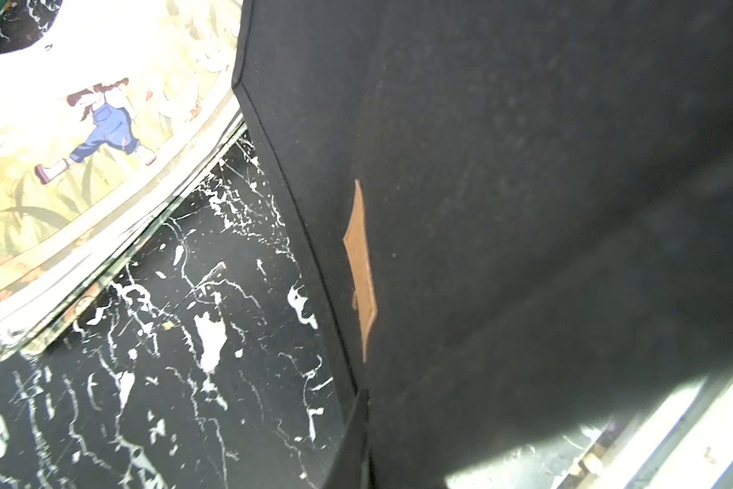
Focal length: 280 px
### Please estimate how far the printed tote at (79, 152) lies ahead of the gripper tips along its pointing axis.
About 19.5 centimetres along the axis.

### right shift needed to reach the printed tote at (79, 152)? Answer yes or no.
no

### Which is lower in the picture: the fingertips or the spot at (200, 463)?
In the picture, the spot at (200, 463) appears lower than the fingertips.

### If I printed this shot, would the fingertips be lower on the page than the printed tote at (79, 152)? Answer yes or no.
Yes.

